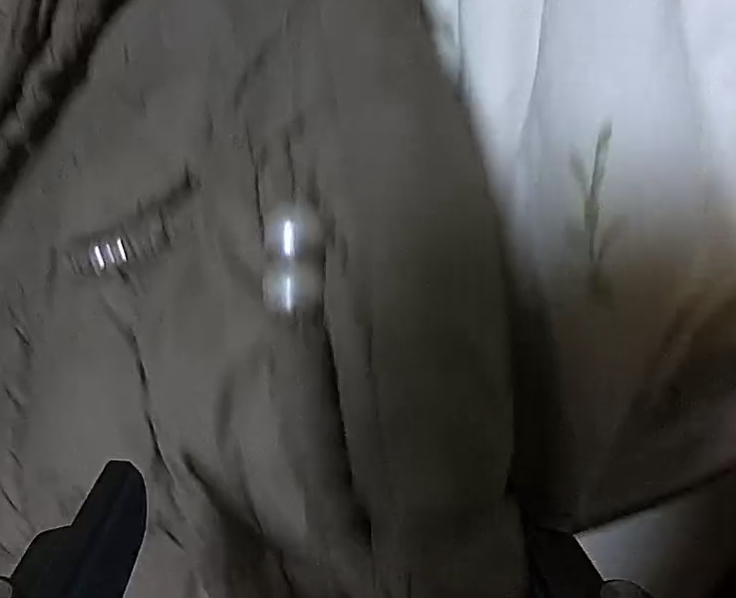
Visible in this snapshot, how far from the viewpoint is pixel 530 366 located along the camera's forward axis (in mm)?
114

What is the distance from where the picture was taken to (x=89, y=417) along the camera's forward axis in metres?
0.205

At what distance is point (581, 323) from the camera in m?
0.106

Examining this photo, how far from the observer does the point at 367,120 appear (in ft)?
0.372

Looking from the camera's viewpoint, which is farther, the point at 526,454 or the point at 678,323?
the point at 526,454

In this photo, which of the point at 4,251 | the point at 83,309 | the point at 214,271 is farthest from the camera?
the point at 4,251

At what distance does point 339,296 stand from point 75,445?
16.0 centimetres

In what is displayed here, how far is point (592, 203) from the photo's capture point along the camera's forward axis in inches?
4.02

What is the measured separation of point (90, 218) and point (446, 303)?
0.168m

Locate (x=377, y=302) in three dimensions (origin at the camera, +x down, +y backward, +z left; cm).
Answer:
(0.1, -10.3, -0.2)

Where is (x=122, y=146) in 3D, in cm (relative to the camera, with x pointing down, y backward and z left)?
(-5.8, -21.1, 9.1)

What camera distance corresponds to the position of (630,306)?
0.324 feet

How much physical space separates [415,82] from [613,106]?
0.038 metres

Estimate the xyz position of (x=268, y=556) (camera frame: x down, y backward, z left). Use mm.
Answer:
(59, -130, 22)

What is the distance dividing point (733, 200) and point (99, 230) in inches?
7.89

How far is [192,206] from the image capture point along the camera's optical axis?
166 millimetres

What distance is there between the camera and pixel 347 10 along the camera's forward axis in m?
0.122

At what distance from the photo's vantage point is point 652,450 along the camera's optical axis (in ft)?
0.332

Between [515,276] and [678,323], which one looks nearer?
[678,323]

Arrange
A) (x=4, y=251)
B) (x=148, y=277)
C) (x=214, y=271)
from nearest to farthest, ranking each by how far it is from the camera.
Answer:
(x=214, y=271) → (x=148, y=277) → (x=4, y=251)

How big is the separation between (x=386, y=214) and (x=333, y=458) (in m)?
0.045

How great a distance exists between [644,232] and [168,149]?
0.466 feet

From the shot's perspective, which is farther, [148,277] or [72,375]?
[72,375]
